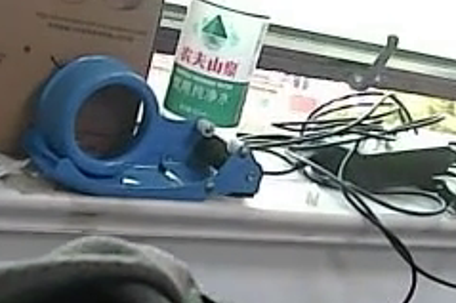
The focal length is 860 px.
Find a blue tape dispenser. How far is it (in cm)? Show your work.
Pixel: (176, 159)
Edge pixels: (40, 89), (200, 199)
Size in pixels = sqrt((200 - 40)^2 + (199 - 89)^2) = 194 px
Actual size: about 12.7 cm
Depth = focal length * actual size / size in pixels = 860 * 12.7 / 194 = 56.3 cm
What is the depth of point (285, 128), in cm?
71.5
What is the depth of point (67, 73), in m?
0.524
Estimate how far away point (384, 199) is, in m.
0.669
